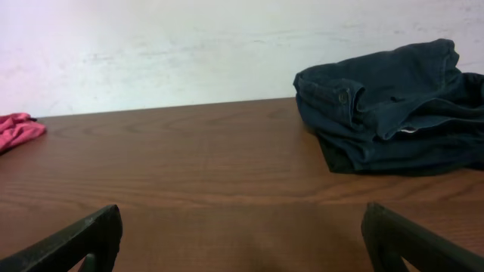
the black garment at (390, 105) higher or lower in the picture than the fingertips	Higher.
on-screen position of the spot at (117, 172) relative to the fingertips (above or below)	Above.
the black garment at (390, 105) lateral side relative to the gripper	Right.
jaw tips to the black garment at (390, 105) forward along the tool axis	21 cm.
